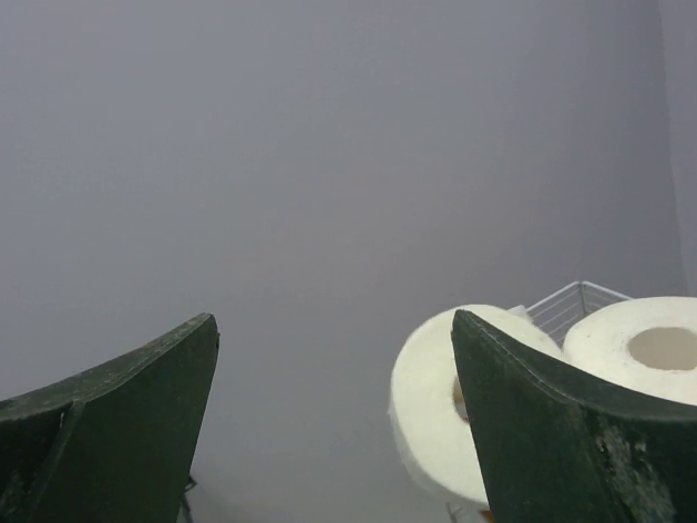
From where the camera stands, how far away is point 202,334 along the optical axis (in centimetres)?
13.3

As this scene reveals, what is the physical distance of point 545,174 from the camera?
0.51m

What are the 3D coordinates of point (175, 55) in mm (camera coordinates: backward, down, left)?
(-461, -219, 184)

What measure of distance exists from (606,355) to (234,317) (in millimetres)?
427

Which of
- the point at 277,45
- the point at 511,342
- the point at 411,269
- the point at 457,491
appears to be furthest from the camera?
the point at 411,269

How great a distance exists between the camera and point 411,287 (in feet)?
1.81

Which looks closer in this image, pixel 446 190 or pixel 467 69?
pixel 467 69

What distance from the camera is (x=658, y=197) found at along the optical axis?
20.68 inches

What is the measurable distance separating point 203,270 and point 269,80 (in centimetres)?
23.7

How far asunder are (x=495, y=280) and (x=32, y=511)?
1.774 ft

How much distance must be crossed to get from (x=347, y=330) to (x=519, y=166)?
29.0 centimetres

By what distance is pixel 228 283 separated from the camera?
1.783 feet

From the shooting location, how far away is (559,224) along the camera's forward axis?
53.0 centimetres

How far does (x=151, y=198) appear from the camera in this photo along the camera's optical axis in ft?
1.67

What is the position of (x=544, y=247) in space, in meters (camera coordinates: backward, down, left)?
(-0.539, -0.017, -0.245)

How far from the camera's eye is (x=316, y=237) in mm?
530

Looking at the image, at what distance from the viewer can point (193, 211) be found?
514 mm

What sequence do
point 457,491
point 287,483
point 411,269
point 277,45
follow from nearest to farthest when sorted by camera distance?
point 457,491
point 277,45
point 411,269
point 287,483

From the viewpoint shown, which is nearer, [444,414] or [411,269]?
[444,414]

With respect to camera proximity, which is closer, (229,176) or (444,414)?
(444,414)

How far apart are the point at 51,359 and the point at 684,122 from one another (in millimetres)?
813

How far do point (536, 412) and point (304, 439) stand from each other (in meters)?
0.59

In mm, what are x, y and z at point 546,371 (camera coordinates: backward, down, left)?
(-89, 23, -41)
